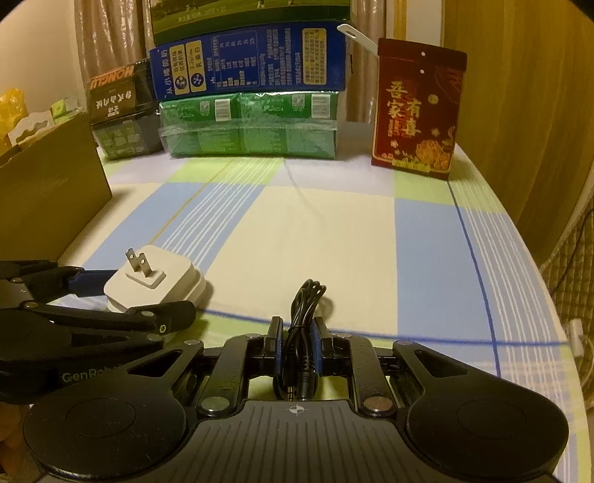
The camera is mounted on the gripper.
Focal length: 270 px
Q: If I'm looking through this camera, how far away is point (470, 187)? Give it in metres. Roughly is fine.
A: 0.30
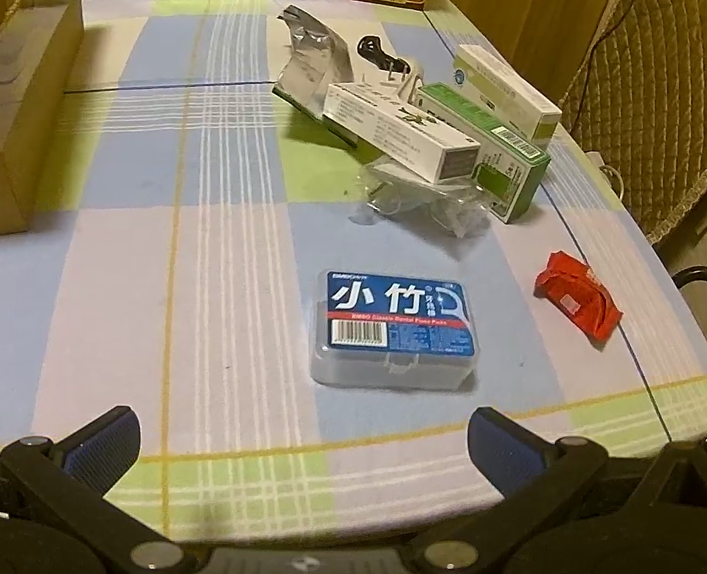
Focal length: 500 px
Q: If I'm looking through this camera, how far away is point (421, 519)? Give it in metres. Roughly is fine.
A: 0.22
